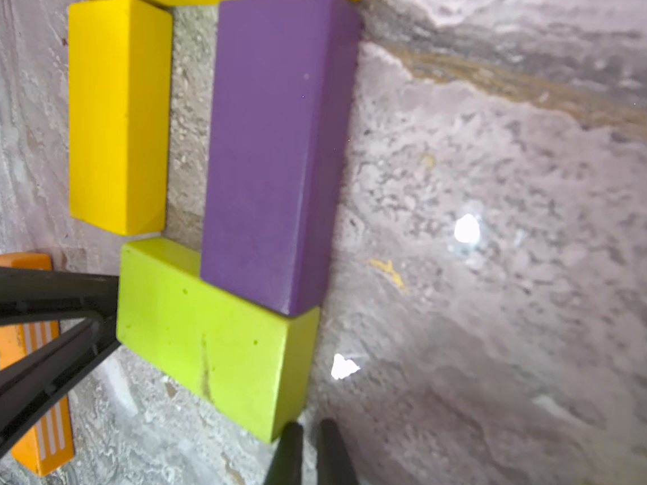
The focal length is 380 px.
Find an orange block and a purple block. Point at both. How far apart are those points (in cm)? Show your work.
Orange block: at (43, 449), depth ~ 16.2 cm
Purple block: at (289, 35), depth ~ 7.4 cm
Difference across the image ~ 16.4 cm
Depth difference = 16.2 - 7.4 = 8.8 cm
Straight-line distance = sqrt(difference across the image**2 + depth difference**2) = sqrt(16.4**2 + 8.8**2) = 18.6 cm
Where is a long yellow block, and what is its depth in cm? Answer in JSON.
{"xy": [119, 30], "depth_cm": 10.1}
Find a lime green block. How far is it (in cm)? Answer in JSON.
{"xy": [224, 345], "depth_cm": 9.3}
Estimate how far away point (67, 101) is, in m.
0.146
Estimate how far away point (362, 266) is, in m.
0.088
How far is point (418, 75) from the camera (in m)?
0.077
